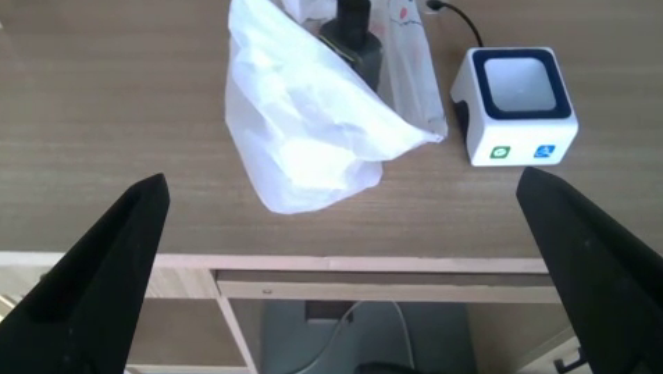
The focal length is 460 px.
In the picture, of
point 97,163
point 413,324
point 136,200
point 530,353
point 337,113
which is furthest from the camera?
point 413,324

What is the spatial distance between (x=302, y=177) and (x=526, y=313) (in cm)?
65.9

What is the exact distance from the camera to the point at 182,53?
0.566m

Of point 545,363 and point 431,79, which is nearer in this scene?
point 431,79

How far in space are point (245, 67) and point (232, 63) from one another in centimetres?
1.5

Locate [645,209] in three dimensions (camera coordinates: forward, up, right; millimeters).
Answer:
(476, -23, 310)

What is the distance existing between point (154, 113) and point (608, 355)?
19.53 inches

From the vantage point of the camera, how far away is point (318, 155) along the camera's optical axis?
1.142 feet

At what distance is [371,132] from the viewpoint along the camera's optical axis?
0.355m

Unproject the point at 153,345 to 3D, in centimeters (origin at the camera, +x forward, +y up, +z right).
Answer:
(91.4, -33.1, -37.1)

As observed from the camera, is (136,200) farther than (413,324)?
No

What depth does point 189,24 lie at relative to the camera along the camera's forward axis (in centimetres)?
60.0

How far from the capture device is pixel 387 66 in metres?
0.516

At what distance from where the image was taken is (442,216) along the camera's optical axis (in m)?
0.451

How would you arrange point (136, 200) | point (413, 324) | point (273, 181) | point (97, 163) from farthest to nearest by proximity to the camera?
point (413, 324) → point (97, 163) → point (273, 181) → point (136, 200)

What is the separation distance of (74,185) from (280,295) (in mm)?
254

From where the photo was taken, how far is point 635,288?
0.288 ft

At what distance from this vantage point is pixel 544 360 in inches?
31.67

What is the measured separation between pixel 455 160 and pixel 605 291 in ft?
1.338

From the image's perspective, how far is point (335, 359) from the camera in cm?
104.0

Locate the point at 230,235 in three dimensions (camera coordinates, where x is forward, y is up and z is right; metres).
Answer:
(0.419, -0.046, -0.095)

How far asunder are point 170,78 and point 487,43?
0.400m

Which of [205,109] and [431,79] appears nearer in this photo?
[431,79]
